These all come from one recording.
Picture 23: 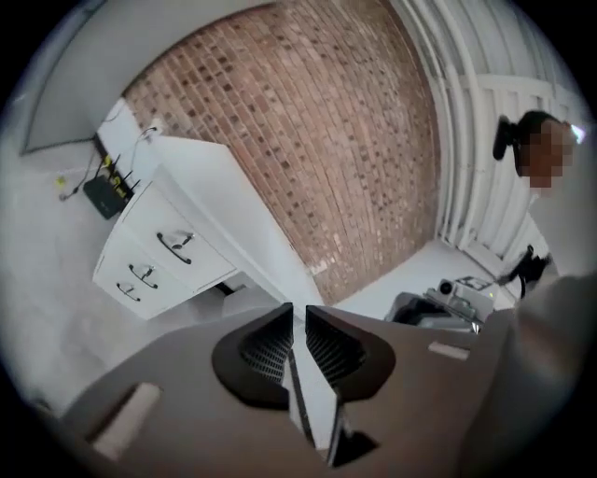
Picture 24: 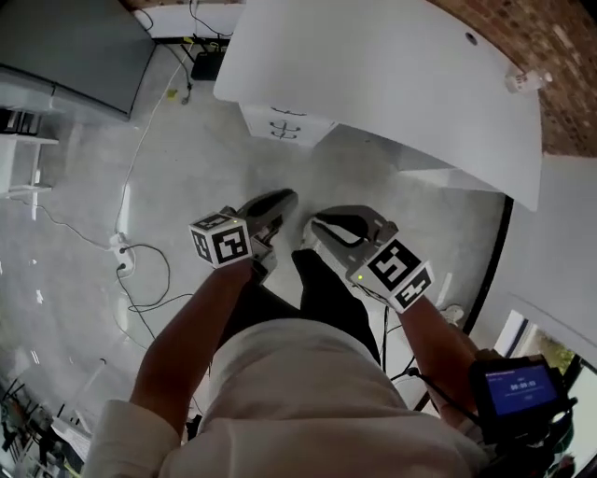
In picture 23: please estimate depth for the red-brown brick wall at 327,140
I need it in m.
0.779 meters.
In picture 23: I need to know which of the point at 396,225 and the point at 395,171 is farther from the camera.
The point at 396,225.
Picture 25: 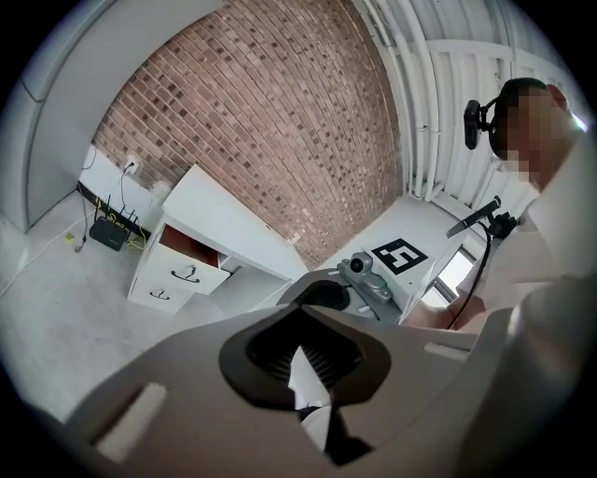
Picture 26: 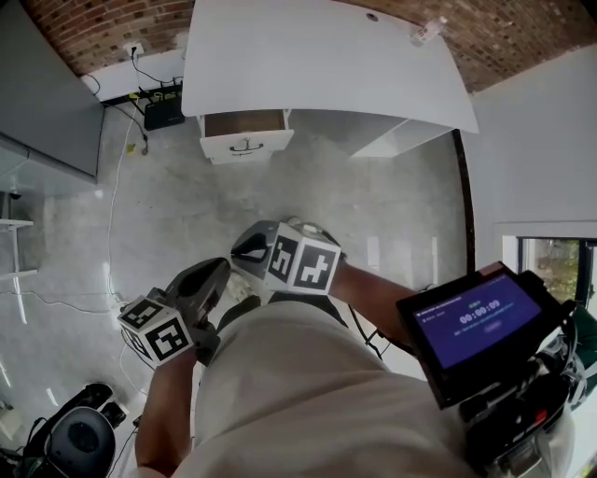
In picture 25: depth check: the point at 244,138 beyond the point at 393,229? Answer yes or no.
No.
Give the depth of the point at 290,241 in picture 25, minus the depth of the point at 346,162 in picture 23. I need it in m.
0.425 meters.
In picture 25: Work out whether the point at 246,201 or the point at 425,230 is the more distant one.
The point at 425,230.
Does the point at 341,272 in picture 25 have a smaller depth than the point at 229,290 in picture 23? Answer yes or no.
Yes.
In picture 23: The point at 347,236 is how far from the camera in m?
1.217 meters.
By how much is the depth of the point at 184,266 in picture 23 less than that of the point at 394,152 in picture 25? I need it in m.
1.040 meters.
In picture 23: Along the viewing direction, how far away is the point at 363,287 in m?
1.746 meters.
